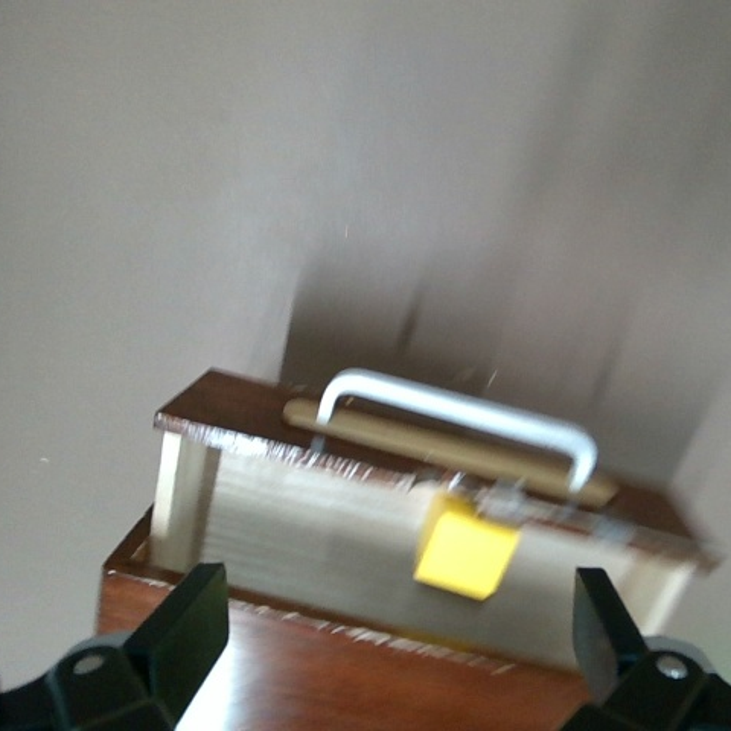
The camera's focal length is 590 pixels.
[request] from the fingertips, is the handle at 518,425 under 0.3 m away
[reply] Yes
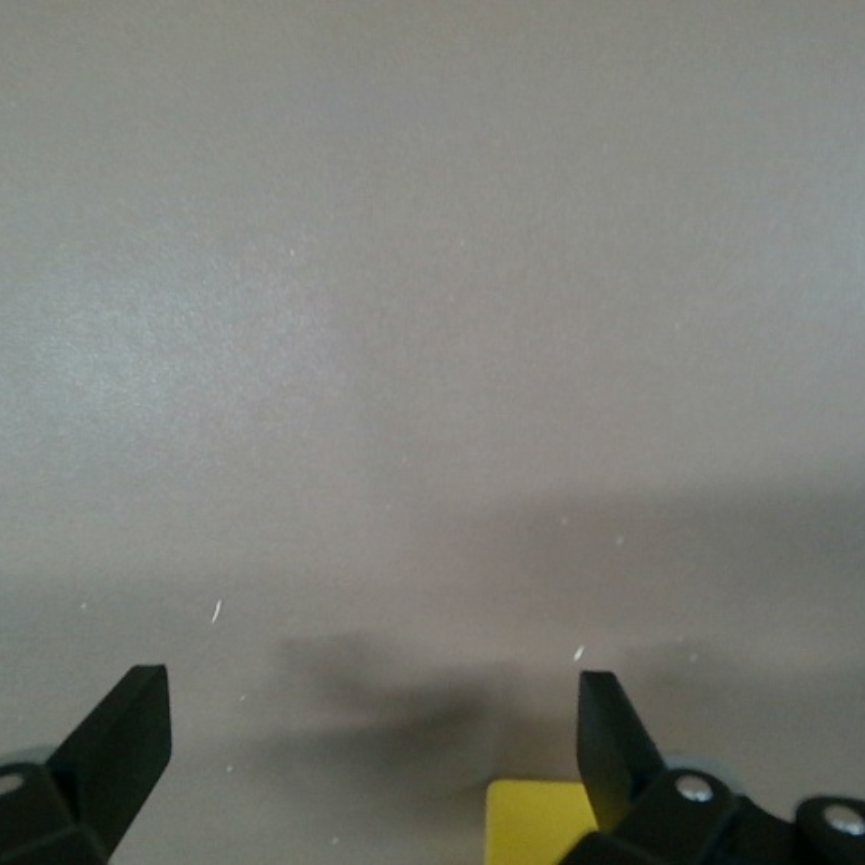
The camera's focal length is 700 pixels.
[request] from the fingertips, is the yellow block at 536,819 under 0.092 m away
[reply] Yes
